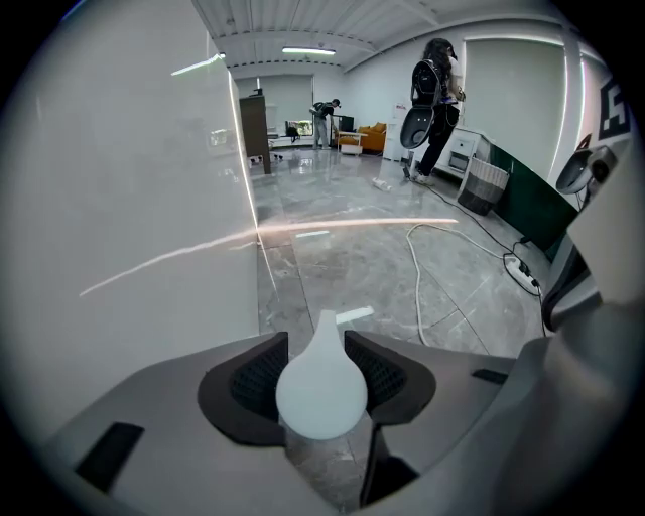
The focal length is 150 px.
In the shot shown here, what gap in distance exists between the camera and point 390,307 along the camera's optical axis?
349 mm

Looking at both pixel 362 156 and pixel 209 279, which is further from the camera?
pixel 362 156

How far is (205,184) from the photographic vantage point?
0.162m

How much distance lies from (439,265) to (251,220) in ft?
2.223

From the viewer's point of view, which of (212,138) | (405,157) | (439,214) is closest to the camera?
(212,138)

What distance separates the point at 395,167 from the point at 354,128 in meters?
3.026

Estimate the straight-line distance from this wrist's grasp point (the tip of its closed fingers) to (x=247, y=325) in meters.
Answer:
0.199

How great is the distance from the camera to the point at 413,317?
1.065 ft

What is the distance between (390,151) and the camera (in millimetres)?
2534

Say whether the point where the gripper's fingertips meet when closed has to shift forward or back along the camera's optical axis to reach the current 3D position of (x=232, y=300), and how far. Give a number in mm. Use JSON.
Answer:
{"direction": "forward", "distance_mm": 95}

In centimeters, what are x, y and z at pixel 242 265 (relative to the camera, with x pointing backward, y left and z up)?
(-29.7, 16.1, -1.6)

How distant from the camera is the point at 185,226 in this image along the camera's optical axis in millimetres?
116

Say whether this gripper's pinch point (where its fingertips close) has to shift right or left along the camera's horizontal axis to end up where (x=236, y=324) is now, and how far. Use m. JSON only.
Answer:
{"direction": "left", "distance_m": 0.130}

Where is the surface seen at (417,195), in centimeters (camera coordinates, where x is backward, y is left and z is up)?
(-101.2, -76.2, 49.1)

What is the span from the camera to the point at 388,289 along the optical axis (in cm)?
38.8

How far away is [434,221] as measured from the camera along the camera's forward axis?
70.2cm

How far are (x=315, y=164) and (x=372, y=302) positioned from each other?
6.313 feet

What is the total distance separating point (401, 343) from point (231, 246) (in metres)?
0.279

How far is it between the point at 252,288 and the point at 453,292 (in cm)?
56.6

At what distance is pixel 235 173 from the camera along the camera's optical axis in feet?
1.082

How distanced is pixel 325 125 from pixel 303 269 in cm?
464.5

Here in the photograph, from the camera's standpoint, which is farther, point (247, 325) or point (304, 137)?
point (304, 137)

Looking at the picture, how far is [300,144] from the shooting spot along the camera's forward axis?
4.260 meters

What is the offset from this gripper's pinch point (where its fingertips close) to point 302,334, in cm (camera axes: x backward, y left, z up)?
(-19.5, 4.4, -11.0)

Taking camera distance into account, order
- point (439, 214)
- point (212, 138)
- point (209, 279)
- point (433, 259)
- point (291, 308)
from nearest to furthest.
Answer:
point (209, 279)
point (212, 138)
point (291, 308)
point (433, 259)
point (439, 214)

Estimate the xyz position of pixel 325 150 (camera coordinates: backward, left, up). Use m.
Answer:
(-3.346, -0.135, 2.698)
